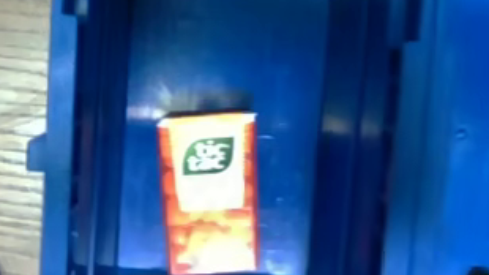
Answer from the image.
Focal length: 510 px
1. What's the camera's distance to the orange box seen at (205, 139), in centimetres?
19.2 centimetres
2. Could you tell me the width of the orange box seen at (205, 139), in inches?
1.4 inches
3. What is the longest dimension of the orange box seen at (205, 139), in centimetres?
6.2 centimetres
